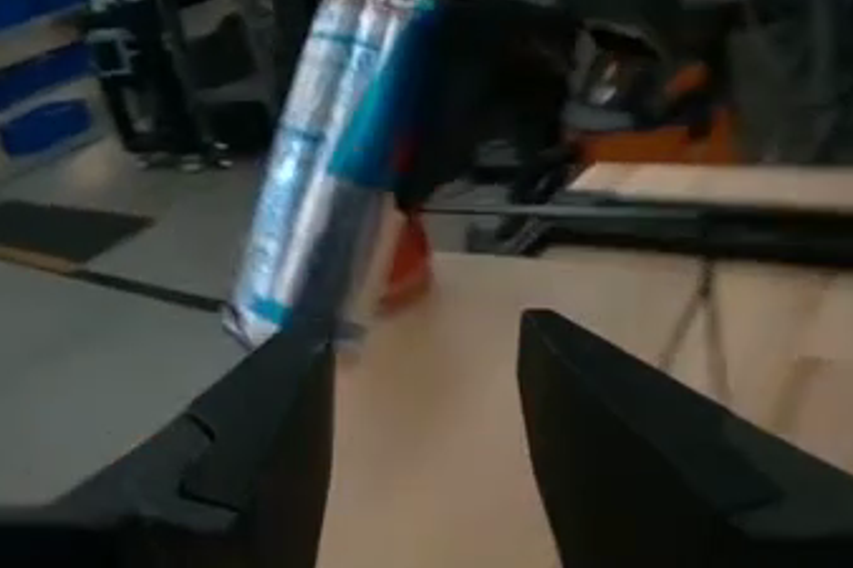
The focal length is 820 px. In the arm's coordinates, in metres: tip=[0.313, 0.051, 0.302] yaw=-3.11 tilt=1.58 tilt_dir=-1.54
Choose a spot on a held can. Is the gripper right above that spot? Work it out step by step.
Held can: at (321, 150)
Going straight down, the gripper lands: below the image
Offset right in the image ~ -0.027 m
Offset up in the image ~ 0.166 m
Image right, in the arm's axes = (cos(yaw), sin(yaw)) = (cos(-3.11), sin(-3.11)) = (-1.000, -0.032)
Image up, in the arm's axes = (-sin(yaw), cos(yaw)) = (0.032, -1.000)
Move = offset right * image right + offset up * image up = -0.027 * (-1.000, -0.032) + 0.166 * (0.032, -1.000) = (0.032, -0.165) m
Goal = tip + move = (0.313, 0.051) + (0.032, -0.165) = (0.345, -0.114) m
Length of the move = sqrt(0.032**2 + (-0.165)**2) = 0.168 m
Lined up (within 0.02 m)? 0.168 >= 0.02, so no
